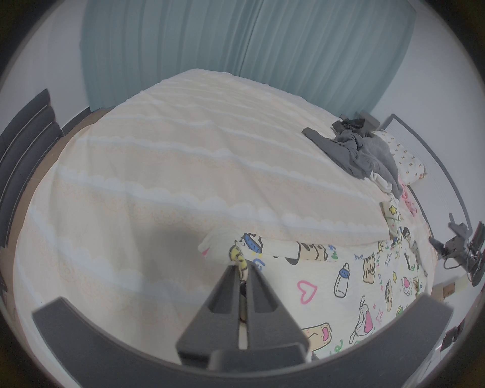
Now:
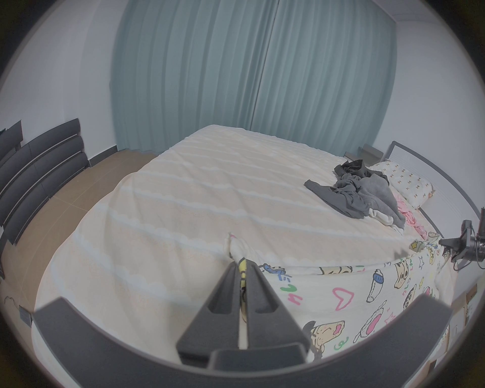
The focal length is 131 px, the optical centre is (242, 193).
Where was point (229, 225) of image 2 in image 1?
[206, 168]
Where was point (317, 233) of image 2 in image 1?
[320, 187]
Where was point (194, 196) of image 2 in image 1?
[161, 135]
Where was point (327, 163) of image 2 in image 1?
[324, 118]
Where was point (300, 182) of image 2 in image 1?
[297, 128]
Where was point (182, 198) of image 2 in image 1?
[144, 139]
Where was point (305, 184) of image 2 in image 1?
[303, 132]
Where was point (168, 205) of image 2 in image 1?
[125, 148]
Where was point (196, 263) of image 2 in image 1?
[154, 225]
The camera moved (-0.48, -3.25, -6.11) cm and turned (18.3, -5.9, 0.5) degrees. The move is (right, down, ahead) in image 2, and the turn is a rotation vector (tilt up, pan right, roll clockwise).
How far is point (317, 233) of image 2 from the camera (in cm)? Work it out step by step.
Match in image 1: (320, 187)
Lens distortion: too large to triangulate
Depth by eye ≈ 22.9 cm
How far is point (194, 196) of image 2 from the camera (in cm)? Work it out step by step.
Match in image 1: (161, 135)
Lens distortion: too large to triangulate
Depth by eye ≈ 25.3 cm
